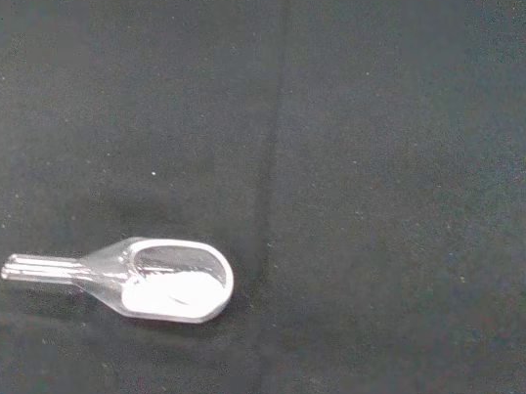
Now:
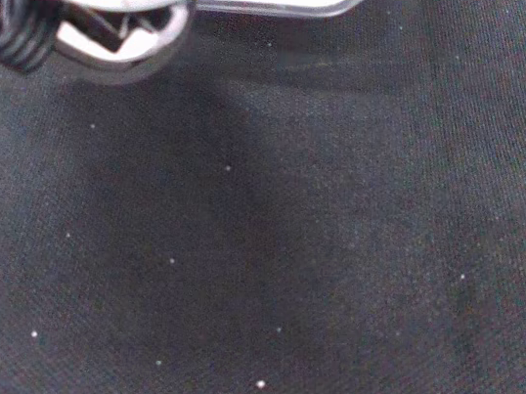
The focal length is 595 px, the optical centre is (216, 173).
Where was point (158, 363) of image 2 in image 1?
out of view
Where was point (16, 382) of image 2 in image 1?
out of view
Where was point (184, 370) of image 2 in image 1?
out of view
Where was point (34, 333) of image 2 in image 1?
out of view
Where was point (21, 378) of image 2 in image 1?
out of view
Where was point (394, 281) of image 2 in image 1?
out of view
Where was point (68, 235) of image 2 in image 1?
out of view
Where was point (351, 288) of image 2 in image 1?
out of view
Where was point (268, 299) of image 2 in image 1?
out of view
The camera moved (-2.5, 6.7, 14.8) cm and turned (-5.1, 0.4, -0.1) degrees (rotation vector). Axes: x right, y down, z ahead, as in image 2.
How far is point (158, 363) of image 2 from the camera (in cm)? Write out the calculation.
Same point in image 1: out of view, so can't triangulate
Depth by eye ≈ 9.1 cm
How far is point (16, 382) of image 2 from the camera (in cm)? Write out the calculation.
Same point in image 1: out of view, so can't triangulate
Depth by eye ≈ 9.0 cm
